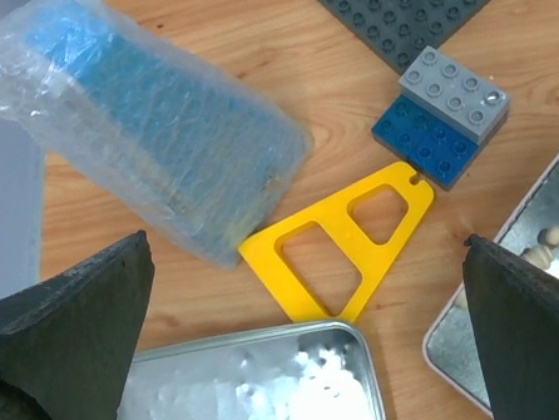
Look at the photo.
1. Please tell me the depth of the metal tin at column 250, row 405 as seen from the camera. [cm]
around 34.0 cm
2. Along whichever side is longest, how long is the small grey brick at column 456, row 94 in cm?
around 6.7 cm
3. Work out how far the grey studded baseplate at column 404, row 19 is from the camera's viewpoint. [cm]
around 39.3 cm
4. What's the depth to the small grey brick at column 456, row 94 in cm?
around 33.3 cm
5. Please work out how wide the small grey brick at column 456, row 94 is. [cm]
around 3.4 cm
